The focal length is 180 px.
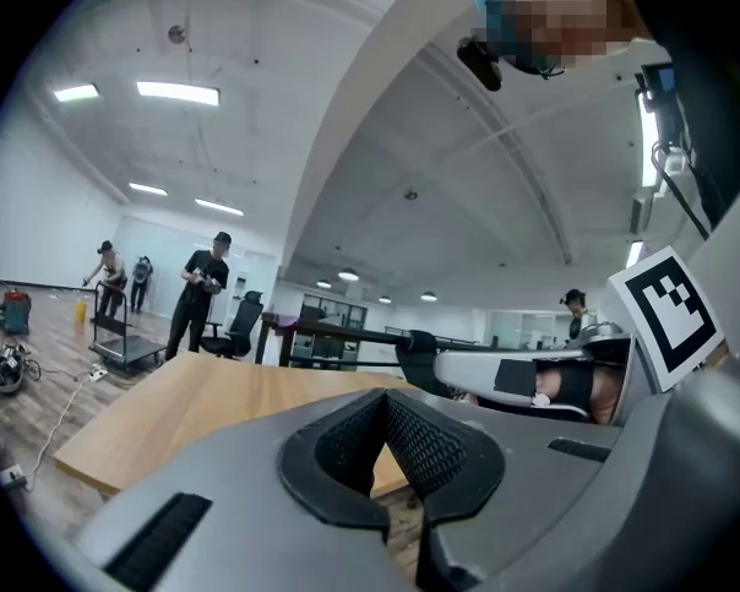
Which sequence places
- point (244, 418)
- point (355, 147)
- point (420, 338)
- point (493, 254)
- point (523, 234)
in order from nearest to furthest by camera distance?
point (244, 418) → point (420, 338) → point (355, 147) → point (523, 234) → point (493, 254)

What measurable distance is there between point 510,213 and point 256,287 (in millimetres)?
6292

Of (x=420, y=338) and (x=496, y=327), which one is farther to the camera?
(x=496, y=327)

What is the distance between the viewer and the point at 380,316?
6446mm

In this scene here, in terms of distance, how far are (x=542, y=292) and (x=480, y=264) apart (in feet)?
6.452

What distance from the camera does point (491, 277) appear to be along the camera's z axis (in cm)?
469.1

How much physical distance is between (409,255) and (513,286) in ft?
10.235

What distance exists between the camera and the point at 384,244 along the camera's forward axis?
4716 mm

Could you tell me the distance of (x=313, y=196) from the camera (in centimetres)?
178.4

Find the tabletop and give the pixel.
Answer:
(194, 405)

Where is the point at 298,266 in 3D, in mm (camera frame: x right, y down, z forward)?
(-2566, -1053, 6366)

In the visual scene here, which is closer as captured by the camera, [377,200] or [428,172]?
[428,172]

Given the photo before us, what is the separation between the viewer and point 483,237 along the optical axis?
3.537 m

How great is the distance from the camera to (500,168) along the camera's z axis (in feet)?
6.420

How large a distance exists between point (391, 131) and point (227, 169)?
3657 mm

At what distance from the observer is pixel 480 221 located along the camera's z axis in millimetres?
3130

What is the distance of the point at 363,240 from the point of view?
4.737 m

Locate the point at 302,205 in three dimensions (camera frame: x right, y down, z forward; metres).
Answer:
(-0.788, -1.041, 1.947)
